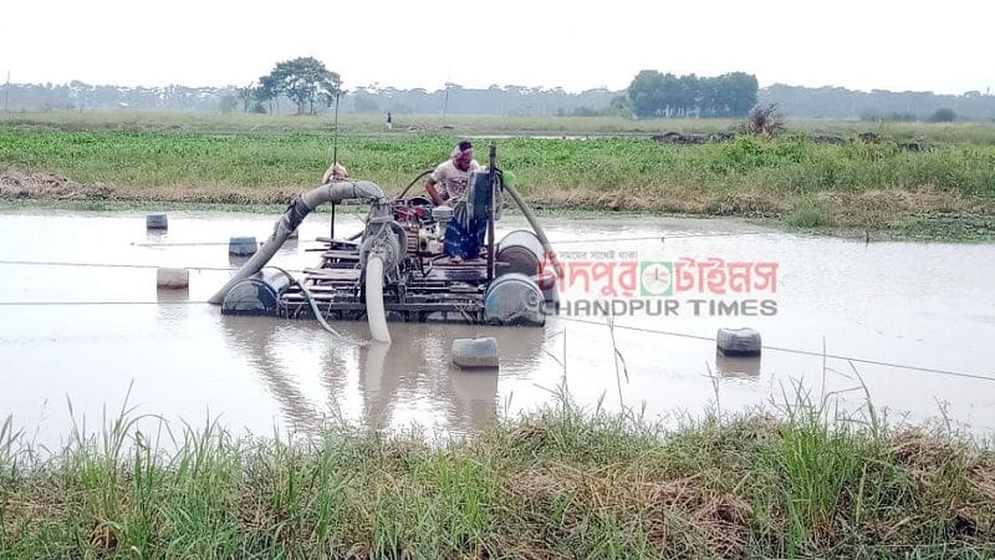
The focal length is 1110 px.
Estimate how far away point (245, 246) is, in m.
12.04
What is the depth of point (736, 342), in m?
7.84
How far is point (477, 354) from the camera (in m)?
7.36
